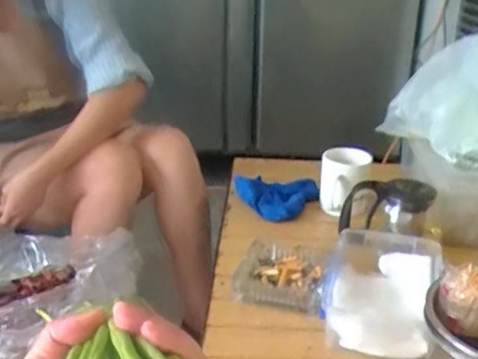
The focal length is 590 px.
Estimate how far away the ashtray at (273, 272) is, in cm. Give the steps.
Opposite edges: (232, 274), (321, 289)
Actual size ≈ 12.3 cm
Size in pixels = √((321 - 232)² + (289 - 274)²) = 90 px
Distance = focal length · actual size / size in pixels = 590 · 12.3 / 90 = 80.6 cm
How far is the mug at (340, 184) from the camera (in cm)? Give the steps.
Opposite edges: (339, 147), (338, 216)
Actual size ≈ 11.8 cm
Size in pixels = √((339 - 338)² + (216 - 147)²) = 69 px
Distance = focal length · actual size / size in pixels = 590 · 11.8 / 69 = 100.9 cm
